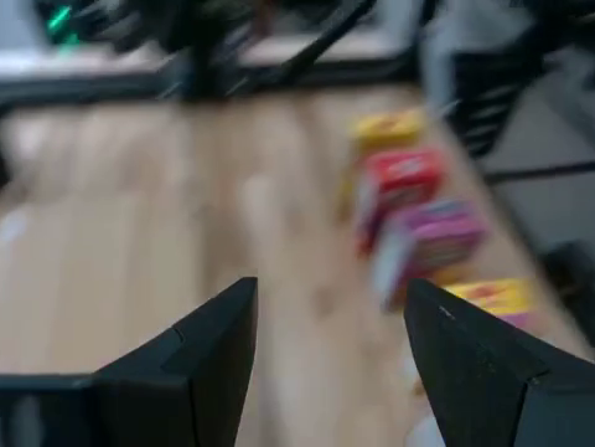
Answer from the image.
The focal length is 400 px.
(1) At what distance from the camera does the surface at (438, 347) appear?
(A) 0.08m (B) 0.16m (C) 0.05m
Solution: A
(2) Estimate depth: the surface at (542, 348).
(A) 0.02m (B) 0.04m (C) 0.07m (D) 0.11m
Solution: C
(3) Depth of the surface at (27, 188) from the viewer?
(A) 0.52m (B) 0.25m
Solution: A
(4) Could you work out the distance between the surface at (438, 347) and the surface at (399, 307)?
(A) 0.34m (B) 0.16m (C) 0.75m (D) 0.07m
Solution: A
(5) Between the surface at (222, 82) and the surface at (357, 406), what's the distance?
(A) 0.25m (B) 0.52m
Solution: B
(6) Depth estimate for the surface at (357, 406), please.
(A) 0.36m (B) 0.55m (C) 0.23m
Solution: A
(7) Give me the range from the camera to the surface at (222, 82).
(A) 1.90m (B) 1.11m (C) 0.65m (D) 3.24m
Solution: C
